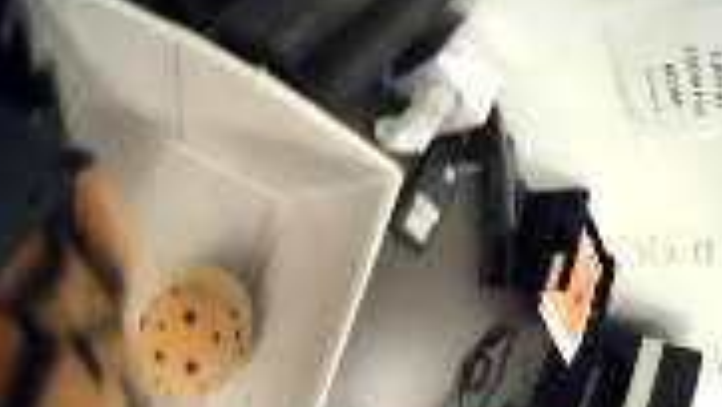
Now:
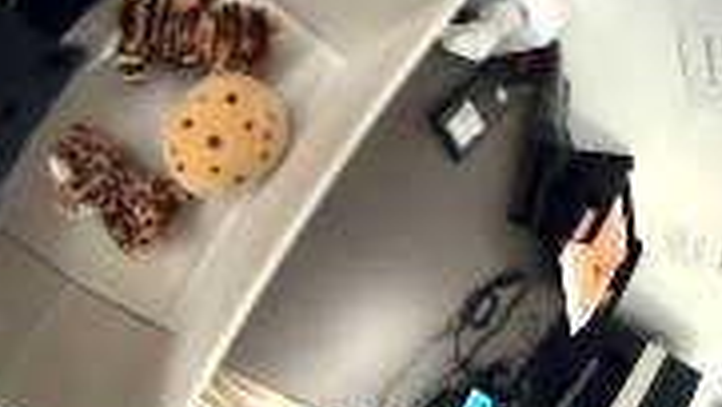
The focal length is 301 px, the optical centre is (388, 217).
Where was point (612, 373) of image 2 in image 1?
[616, 374]
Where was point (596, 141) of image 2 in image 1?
[549, 180]
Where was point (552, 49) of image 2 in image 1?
[491, 114]
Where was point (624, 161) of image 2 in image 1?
[580, 196]
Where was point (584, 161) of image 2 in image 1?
[541, 204]
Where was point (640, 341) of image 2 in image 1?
[634, 336]
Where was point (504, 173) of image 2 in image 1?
[468, 245]
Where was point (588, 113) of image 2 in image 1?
[536, 157]
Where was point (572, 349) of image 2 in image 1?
[571, 371]
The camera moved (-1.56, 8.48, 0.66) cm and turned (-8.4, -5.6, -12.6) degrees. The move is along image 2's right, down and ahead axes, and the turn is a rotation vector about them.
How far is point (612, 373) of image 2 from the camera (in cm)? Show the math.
Match in image 1: (616, 374)
Lens distortion: too large to triangulate
Depth ≈ 89.9 cm
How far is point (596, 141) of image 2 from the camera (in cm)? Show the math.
Match in image 1: (549, 180)
Lens distortion: too large to triangulate
Depth ≈ 55.2 cm
